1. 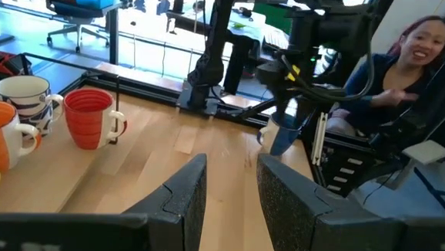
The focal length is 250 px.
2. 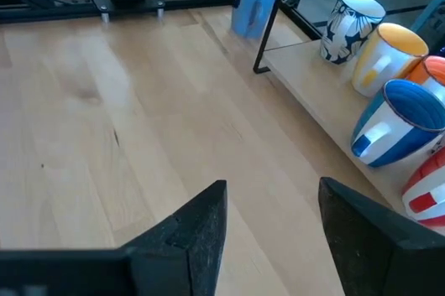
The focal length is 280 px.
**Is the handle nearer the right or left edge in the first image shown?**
Left

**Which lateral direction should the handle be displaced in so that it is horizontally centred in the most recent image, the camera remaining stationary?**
Left

